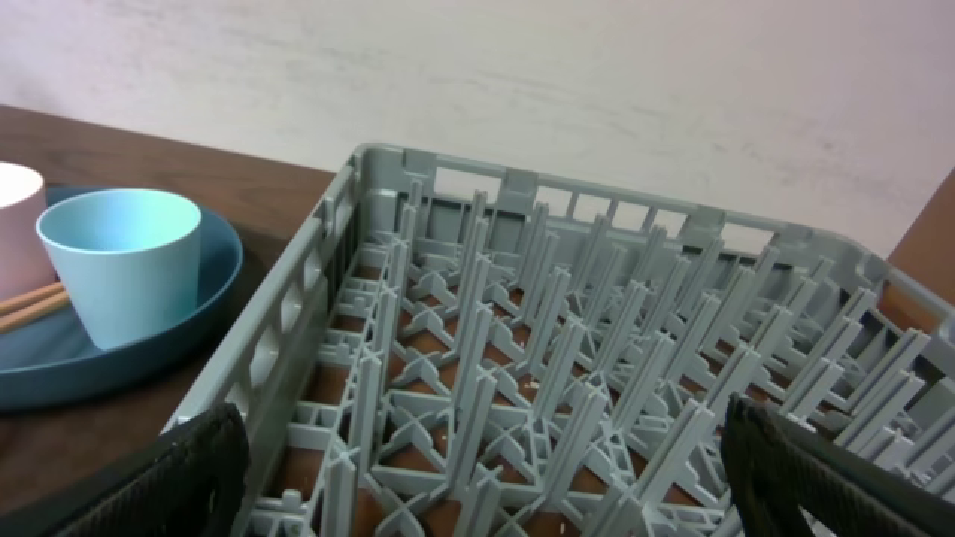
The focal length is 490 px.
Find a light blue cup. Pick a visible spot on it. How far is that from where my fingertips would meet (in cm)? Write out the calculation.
Where the fingertips would meet: pixel (472, 444), depth ≈ 9.5 cm
Light blue cup: pixel (117, 233), depth ≈ 29.2 cm
Ahead = object depth - fingertip depth = 29.2 - 9.5 = 19.7 cm
Right of the fingertips ≈ -21.6 cm
Down from the fingertips ≈ -5.5 cm
Total distance = sqrt(ahead^2 + right^2 + down^2) = sqrt(19.7^2 + (-21.6)^2 + (-5.5)^2) = 29.7 cm
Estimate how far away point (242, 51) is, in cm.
53.7
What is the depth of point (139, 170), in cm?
50.6
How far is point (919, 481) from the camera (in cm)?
34.0
